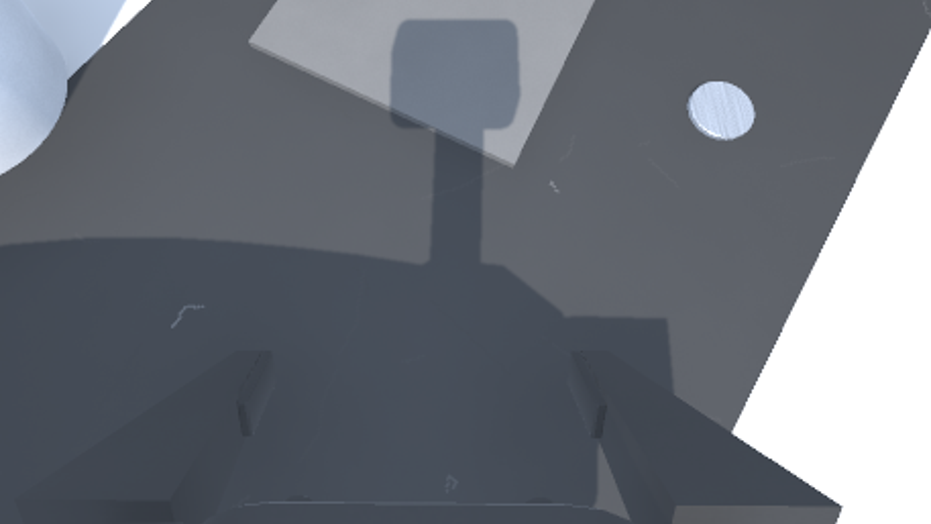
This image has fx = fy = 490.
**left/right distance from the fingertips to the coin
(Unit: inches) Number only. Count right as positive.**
3.7

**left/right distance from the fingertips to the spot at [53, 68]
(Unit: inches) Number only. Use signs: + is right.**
-4.4

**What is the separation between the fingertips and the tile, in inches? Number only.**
4.6

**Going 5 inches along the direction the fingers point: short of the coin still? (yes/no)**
no

